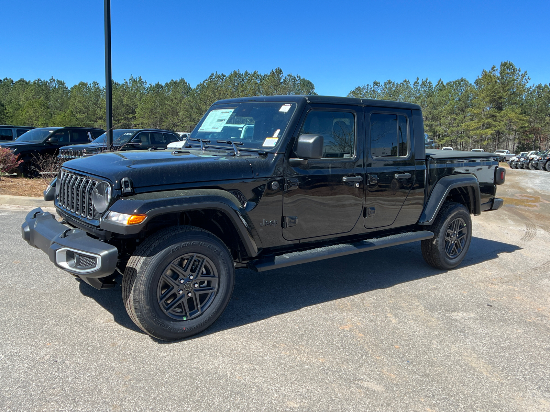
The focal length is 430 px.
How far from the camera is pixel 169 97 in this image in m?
70.9

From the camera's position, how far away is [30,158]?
12.7 m

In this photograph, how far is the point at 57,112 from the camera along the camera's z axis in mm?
72688

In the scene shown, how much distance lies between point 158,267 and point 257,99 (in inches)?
82.4

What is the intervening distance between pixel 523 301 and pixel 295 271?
2428 millimetres

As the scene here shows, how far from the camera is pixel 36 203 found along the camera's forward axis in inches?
335

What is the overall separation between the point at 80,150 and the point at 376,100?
900 centimetres

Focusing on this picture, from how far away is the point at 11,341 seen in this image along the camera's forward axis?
3221 millimetres

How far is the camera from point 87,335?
11.1ft

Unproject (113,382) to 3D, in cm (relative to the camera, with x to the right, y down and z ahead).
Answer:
(-103, 112, 276)

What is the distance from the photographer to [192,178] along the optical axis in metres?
3.35

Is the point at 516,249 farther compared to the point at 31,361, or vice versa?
the point at 516,249

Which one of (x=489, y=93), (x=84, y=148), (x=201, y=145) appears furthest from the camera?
(x=489, y=93)

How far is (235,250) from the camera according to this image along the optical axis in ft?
12.5

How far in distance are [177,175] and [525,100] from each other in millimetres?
70469

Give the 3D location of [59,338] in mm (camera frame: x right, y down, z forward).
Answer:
(-1640, 1010, 3307)

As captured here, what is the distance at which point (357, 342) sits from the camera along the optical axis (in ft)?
11.3

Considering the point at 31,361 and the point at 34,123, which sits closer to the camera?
the point at 31,361

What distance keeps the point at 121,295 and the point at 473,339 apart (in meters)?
3.17

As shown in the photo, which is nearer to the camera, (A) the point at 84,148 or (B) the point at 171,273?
(B) the point at 171,273

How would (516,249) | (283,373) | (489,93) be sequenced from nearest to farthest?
(283,373)
(516,249)
(489,93)

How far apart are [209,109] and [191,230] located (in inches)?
83.4

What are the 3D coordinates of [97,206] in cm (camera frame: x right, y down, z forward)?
(-132, 0, 324)
